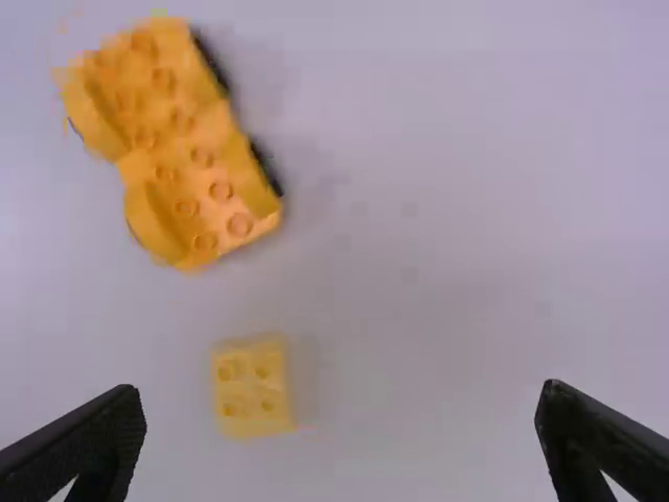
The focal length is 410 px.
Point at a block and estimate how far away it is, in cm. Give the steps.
Pixel: (249, 381)
Edges: (246, 340), (256, 436)
Size in pixels = √((256 − 246)² + (436 − 340)²) = 97 px
Physical size ≈ 4.2 cm
Distance from the camera = focal length × physical size ÷ size in pixels = 410 × 4.2 ÷ 97 = 17.8 cm
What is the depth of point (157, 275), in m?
0.185
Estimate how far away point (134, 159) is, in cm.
15.0
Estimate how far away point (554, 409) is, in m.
0.087
